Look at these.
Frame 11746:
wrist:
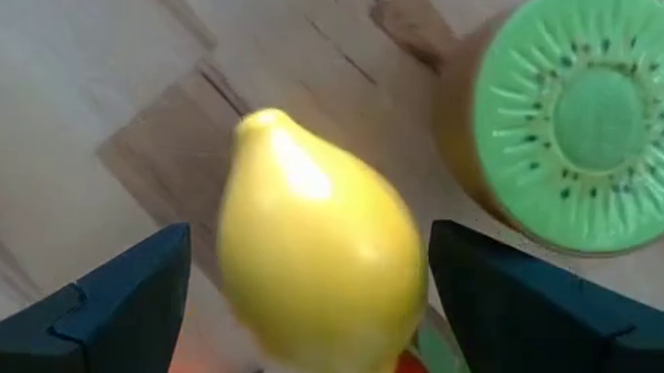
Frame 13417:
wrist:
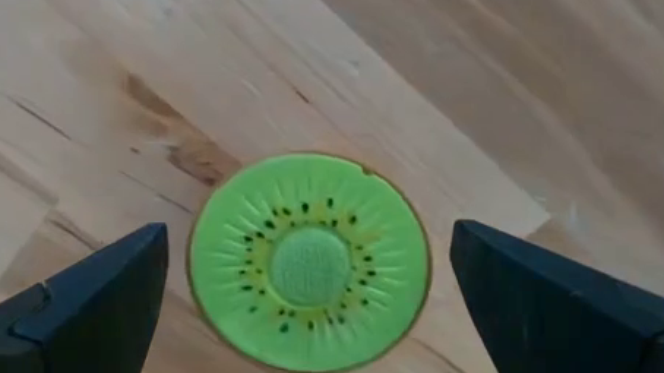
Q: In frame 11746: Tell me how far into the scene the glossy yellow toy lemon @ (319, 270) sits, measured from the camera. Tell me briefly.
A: Estimated at 8.2 cm.
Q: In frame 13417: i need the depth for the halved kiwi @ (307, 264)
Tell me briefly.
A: Roughly 9.8 cm from the viewpoint.
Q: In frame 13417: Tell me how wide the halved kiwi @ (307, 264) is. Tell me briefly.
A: Maybe 4.9 cm.
